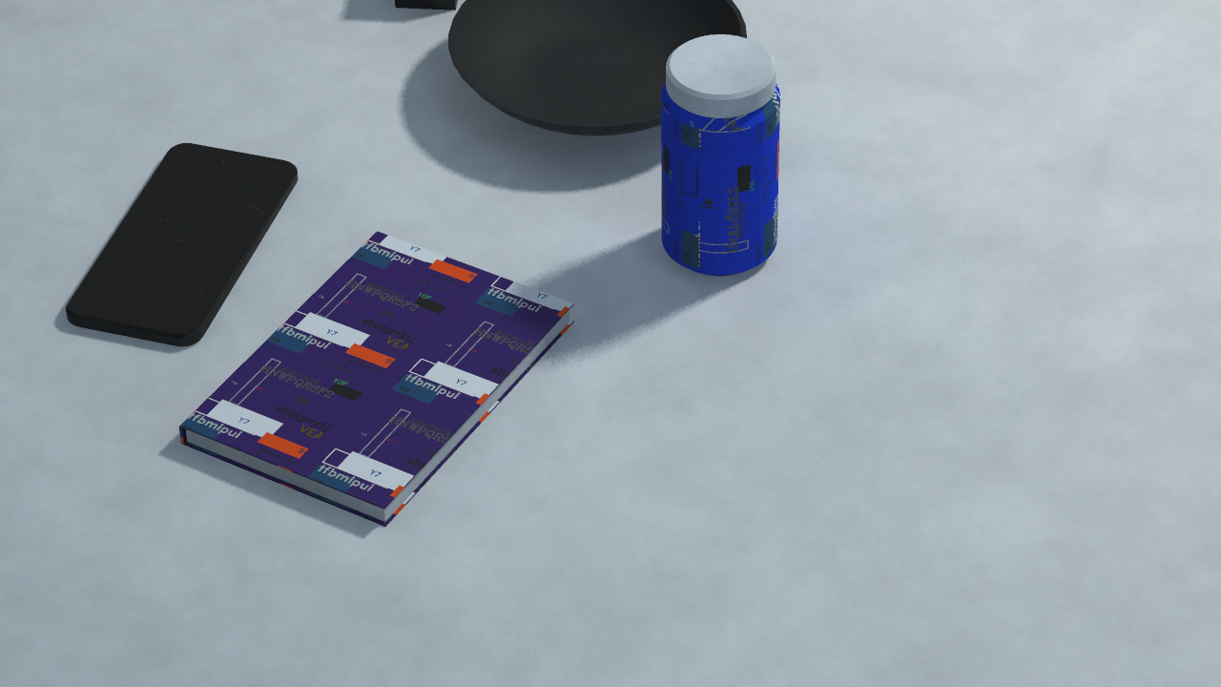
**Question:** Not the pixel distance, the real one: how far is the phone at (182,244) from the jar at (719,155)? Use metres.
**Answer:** 0.30 metres.

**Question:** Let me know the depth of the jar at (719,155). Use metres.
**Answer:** 1.85 metres.

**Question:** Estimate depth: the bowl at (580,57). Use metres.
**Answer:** 2.06 metres.

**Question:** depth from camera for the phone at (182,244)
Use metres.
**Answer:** 1.92 metres.

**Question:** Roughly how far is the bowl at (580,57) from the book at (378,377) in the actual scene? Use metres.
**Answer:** 0.31 metres.

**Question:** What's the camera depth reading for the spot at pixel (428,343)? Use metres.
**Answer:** 1.85 metres.

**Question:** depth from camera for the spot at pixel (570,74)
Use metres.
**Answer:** 2.04 metres.

